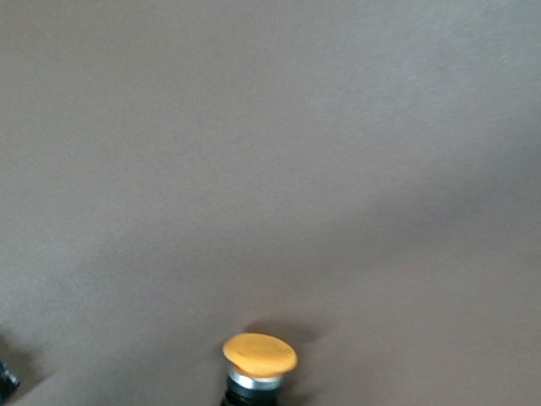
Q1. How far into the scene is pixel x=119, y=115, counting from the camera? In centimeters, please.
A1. 27.6

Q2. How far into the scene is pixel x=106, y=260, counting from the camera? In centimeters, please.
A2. 28.1

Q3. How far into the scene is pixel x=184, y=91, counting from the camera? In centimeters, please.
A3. 27.3

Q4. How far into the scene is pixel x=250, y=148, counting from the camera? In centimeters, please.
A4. 27.2

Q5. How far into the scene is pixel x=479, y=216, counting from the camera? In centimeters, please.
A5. 26.6

